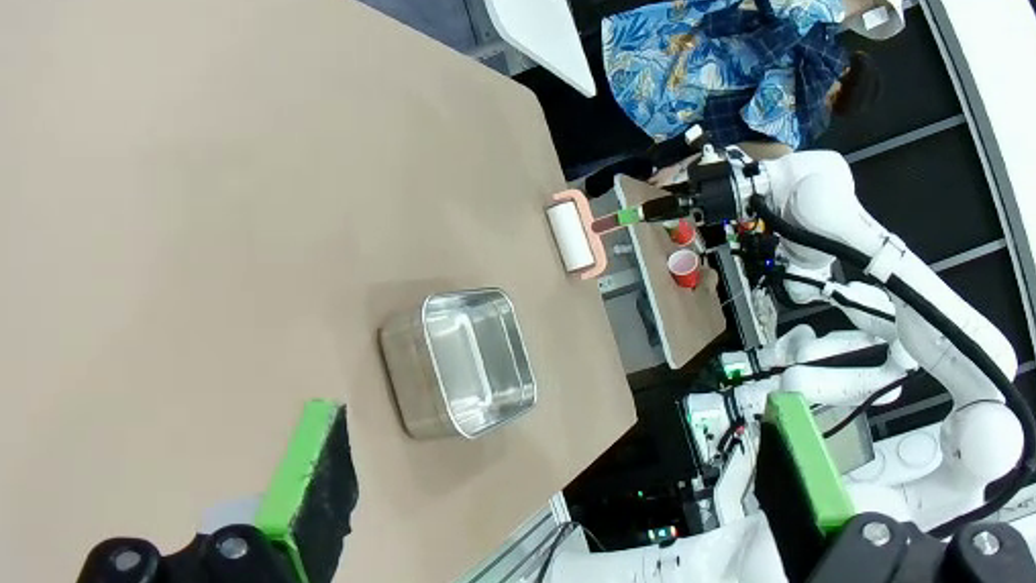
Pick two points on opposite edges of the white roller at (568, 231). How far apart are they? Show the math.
Actual span ≈ 9.7 cm
Endpoints: (560, 205), (580, 267)
Span in pixels = sqrt((580 - 560)^2 + (267 - 205)^2) = 65 px
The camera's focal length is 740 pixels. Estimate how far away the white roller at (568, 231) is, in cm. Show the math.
Depth = focal length * actual span / span in pixels = 740 * 9.7 / 65 = 110.4 cm
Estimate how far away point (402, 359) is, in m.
0.60
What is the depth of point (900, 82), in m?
3.96
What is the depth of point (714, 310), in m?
2.74
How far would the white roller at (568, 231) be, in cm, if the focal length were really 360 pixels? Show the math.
Depth = focal length * actual span / span in pixels = 360 * 9.7 / 65 = 53.7 cm
